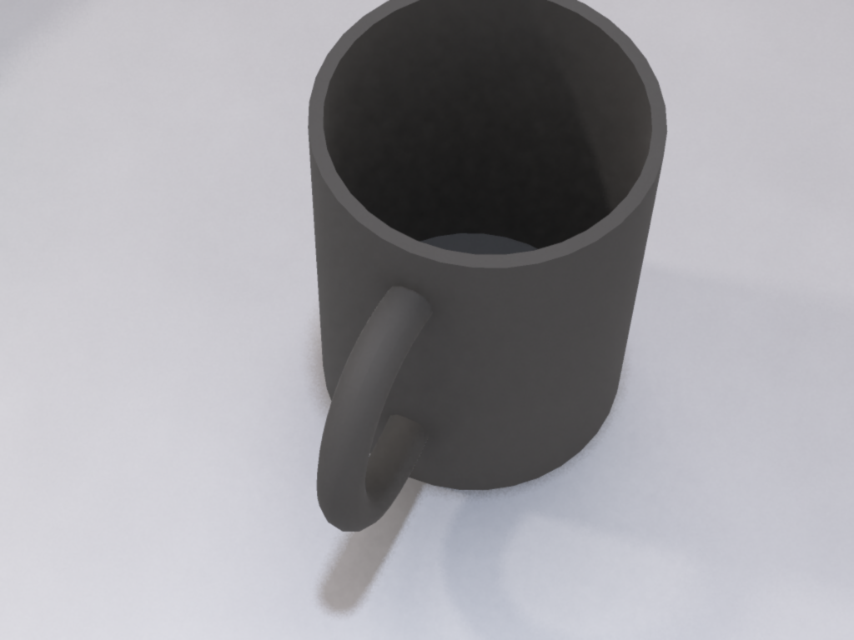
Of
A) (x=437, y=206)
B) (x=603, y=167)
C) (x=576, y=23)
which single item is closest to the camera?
(x=576, y=23)

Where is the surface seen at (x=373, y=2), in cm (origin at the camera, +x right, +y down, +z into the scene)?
(-1.4, -8.5, 53.6)

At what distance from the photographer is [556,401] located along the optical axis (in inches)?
17.08

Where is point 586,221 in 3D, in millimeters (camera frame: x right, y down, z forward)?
(37, -23, 465)

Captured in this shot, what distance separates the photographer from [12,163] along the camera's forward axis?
19.97 inches

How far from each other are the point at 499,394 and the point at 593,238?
2.09 inches

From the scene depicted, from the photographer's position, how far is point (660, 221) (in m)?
0.501

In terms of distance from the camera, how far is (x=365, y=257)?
15.50 inches

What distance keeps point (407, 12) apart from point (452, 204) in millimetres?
77

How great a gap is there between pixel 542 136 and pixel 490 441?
0.071 meters

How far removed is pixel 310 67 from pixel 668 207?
0.332 feet

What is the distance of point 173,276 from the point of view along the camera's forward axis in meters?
0.491

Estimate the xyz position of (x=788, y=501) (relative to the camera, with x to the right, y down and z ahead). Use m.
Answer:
(0.083, 0.042, 0.461)

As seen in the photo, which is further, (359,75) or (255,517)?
(255,517)

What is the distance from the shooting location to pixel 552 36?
1.386 feet

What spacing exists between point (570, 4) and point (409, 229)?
0.297 feet

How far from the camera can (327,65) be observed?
1.326 ft

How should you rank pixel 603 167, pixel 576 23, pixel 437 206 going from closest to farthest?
pixel 576 23
pixel 603 167
pixel 437 206

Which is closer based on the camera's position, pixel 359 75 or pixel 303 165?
pixel 359 75

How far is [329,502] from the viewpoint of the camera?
399 mm

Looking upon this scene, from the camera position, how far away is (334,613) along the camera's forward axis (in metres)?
0.445

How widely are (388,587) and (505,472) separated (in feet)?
0.123

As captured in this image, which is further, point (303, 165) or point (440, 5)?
point (303, 165)
